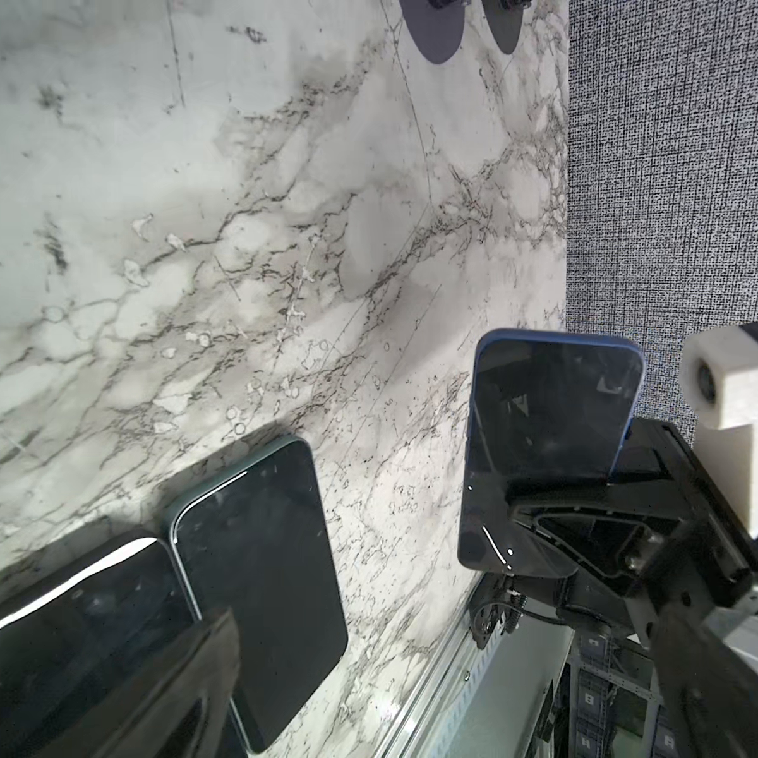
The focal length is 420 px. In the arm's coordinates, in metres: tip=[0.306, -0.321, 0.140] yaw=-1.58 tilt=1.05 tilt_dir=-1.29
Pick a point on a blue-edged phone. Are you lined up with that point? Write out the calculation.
Blue-edged phone: at (554, 383)
Going straight down, the gripper lands at: (135, 493)
Error right in the image ≈ 0.107 m
Error up in the image ≈ 0.034 m
Image right, in the arm's axes = (cos(yaw), sin(yaw)) = (cos(-1.58), sin(-1.58)) = (-0.009, -1.000)
Image up, in the arm's axes = (-sin(yaw), cos(yaw)) = (1.000, -0.009)
Move = error right × image right + error up × image up = 0.107 × (-0.009, -1.000) + 0.034 × (1.000, -0.009) = (0.033, -0.107) m
Target = tip + move = (0.306, -0.321) + (0.033, -0.107) = (0.339, -0.428) m
Distance to move = √(0.033² + (-0.107)²) = 0.112 m
Lined up (within 0.02 m)? 0.112 ≥ 0.02, so no
